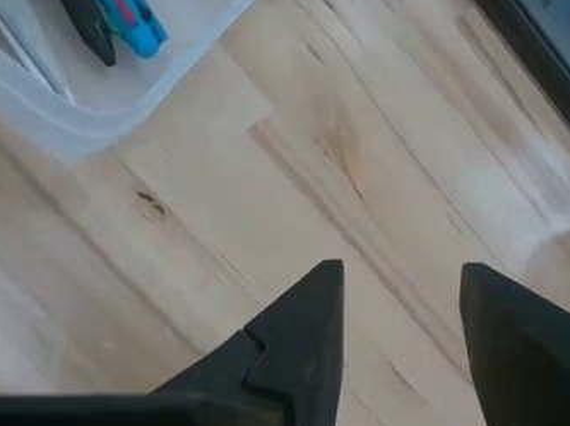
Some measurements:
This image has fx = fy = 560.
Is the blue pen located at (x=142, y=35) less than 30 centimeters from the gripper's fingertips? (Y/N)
Y.
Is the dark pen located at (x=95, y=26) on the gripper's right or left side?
Left.
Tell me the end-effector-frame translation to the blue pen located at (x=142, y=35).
3.3 inches left, 1.5 inches up, 4.0 inches forward.
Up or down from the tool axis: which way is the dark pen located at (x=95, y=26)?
Up.
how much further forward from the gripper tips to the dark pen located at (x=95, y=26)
3.8 inches.
